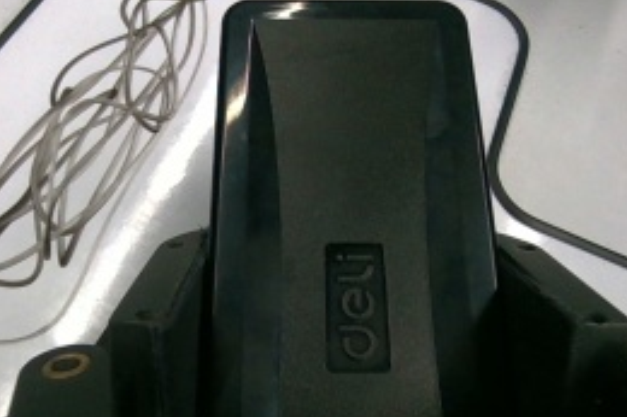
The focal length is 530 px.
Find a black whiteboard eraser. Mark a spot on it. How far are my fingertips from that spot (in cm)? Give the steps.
Where the fingertips would meet: pixel (343, 271), depth ~ 11.4 cm
Black whiteboard eraser: pixel (348, 273), depth ~ 7.7 cm
Ahead = object depth - fingertip depth = 7.7 - 11.4 = -3.7 cm
Right of the fingertips ~ -0.2 cm
Down from the fingertips ~ -0.2 cm
Distance = sqrt(ahead**2 + right**2 + down**2) = sqrt((-3.7)**2 + (-0.2)**2 + (-0.2)**2) = 3.7 cm
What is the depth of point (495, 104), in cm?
17.7
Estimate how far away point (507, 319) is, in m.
0.078
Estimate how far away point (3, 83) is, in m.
0.163
